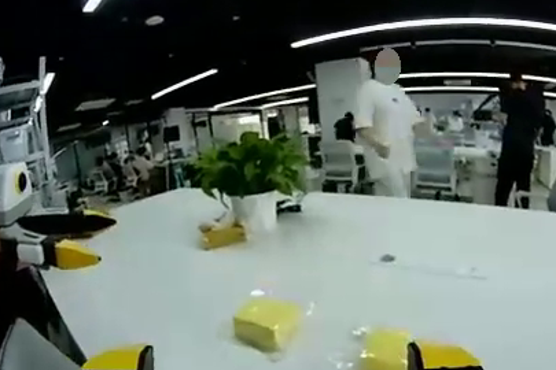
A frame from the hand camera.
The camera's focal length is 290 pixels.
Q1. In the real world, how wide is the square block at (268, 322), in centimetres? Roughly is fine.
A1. 10 cm.

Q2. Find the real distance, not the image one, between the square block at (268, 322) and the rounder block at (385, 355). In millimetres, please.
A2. 180 mm.

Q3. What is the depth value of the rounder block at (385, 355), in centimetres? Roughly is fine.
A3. 32 cm.

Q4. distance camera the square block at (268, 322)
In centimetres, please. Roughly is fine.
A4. 42 cm.

